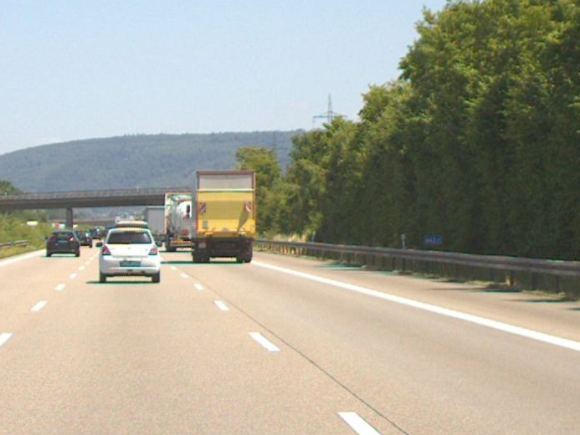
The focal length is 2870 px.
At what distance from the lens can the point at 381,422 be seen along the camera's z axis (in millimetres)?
22026

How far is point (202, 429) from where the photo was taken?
2093cm

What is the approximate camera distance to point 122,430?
2095 centimetres

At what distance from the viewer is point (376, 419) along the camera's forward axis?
882 inches

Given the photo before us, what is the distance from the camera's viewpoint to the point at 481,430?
69.2 ft
